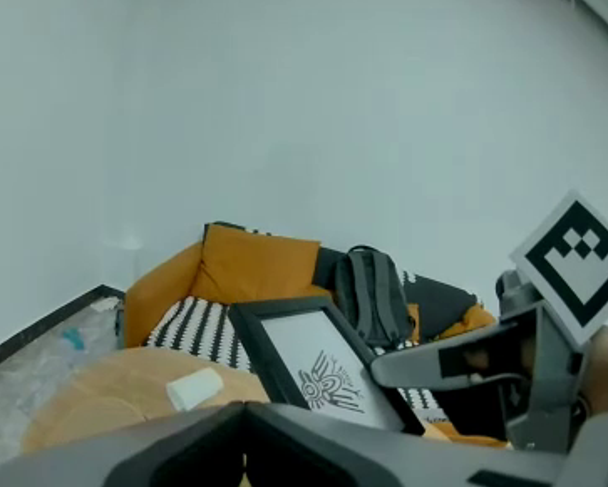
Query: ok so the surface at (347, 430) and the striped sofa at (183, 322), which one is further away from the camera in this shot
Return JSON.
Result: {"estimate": "striped sofa at (183, 322)"}
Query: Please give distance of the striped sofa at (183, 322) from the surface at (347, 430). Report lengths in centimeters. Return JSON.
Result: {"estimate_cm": 88}
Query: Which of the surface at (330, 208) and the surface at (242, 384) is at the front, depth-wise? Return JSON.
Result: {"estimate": "surface at (242, 384)"}
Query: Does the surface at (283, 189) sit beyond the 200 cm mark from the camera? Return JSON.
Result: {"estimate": false}
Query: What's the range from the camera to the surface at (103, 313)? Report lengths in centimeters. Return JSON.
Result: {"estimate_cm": 114}
